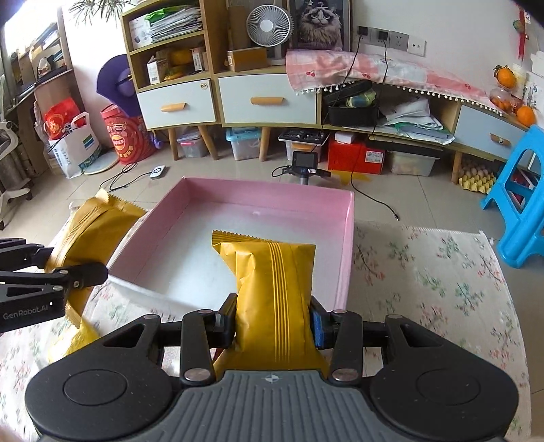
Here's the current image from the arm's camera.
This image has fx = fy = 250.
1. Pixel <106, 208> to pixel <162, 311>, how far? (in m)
about 0.129 metres
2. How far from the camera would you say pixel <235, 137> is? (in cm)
about 100.4 centimetres
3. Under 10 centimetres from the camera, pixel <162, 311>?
nope
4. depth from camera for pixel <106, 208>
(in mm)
about 176 millimetres
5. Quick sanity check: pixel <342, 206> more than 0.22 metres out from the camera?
yep
